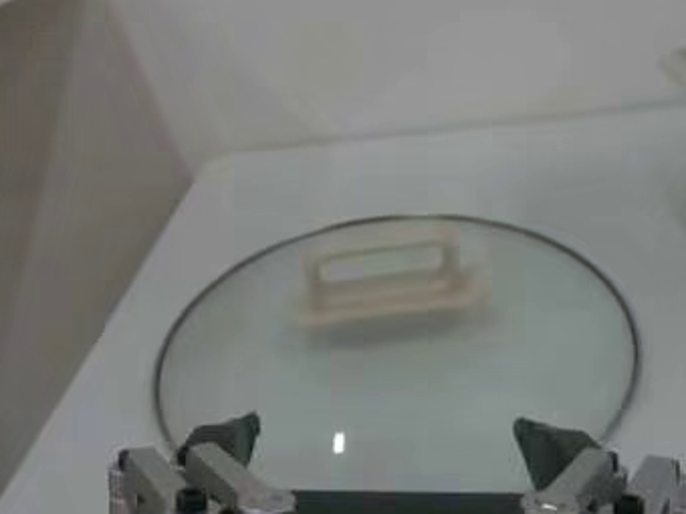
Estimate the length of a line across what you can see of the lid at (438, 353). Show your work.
Physical size ≈ 27.7 cm
Opposite edges: (160, 353), (636, 353)
Size in the image = 636 - 160 = 476 px
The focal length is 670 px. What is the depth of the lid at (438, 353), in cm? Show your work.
Distance = focal length * physical size / size in the image = 670 * 27.7 / 476 = 39.0 cm
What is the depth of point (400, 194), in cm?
55.2
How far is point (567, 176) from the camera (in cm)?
53.8
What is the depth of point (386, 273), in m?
0.38
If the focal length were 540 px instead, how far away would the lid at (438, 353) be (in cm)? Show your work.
Distance = focal length * physical size / size in the image = 540 * 27.7 / 476 = 31.4 cm
